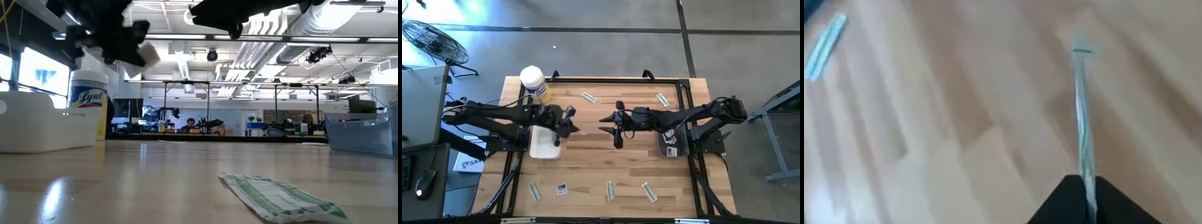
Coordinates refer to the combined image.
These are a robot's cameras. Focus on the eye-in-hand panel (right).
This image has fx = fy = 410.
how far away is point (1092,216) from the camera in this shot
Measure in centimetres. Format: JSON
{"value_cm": 8.4}
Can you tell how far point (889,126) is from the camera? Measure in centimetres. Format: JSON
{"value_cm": 44.6}
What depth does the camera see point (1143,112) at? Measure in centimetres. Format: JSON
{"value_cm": 27.3}
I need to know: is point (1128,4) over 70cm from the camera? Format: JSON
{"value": false}
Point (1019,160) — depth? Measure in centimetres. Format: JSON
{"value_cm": 32.5}
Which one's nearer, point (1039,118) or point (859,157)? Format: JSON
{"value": "point (1039,118)"}
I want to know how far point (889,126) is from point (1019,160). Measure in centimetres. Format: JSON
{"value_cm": 18.1}
